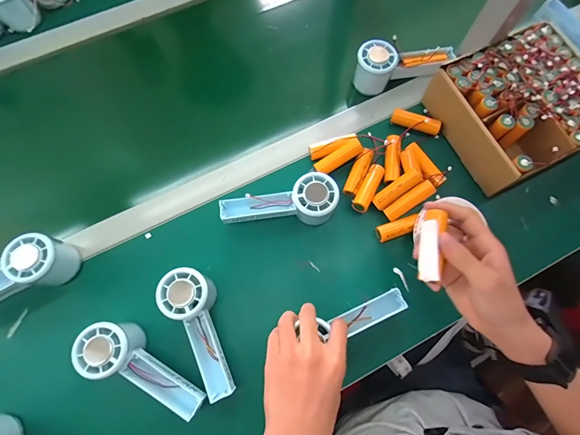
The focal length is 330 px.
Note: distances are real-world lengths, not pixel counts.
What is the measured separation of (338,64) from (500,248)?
70.9 centimetres

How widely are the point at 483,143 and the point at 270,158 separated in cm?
28.5

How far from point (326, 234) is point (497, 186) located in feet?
0.778

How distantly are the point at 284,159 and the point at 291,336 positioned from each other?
246 millimetres

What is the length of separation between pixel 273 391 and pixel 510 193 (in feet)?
1.412

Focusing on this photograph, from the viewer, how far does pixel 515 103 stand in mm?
417

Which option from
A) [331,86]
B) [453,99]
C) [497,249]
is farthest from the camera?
[331,86]

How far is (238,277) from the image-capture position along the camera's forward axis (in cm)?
44.7

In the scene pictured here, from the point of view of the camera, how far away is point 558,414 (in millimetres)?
321

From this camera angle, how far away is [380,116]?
51.1 centimetres

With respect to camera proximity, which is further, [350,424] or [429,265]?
[350,424]

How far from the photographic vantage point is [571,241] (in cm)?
46.1

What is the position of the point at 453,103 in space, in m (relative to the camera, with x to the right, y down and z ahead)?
(0.223, -0.156, 0.435)

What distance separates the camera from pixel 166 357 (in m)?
0.402

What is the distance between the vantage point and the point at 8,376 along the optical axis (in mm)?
405

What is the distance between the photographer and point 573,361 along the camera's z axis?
845 mm

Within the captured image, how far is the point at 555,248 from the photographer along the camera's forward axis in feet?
1.560

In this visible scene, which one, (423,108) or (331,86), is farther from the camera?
(331,86)

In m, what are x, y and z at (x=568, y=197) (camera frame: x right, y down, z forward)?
(0.407, -0.030, 0.460)

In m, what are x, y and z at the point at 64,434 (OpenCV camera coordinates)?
(-0.272, 0.262, 0.404)

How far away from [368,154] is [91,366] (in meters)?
0.420

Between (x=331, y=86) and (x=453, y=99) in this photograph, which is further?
(x=331, y=86)

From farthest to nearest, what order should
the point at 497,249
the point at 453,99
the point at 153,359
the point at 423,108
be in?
the point at 423,108 → the point at 453,99 → the point at 153,359 → the point at 497,249
